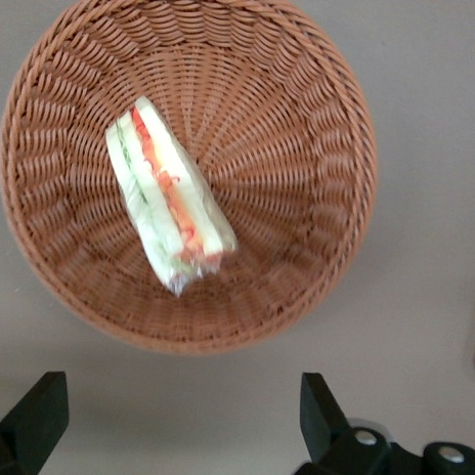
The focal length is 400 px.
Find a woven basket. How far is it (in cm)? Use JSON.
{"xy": [251, 86], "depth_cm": 32.2}
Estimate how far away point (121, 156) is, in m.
0.295
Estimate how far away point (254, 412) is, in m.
0.437
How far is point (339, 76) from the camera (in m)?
0.278
